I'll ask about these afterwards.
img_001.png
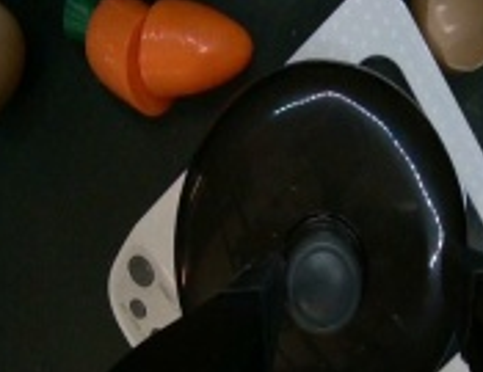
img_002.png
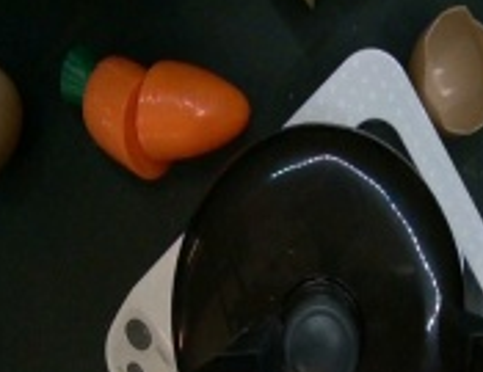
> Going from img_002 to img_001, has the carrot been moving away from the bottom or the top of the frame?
the bottom
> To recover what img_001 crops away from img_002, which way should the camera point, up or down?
up
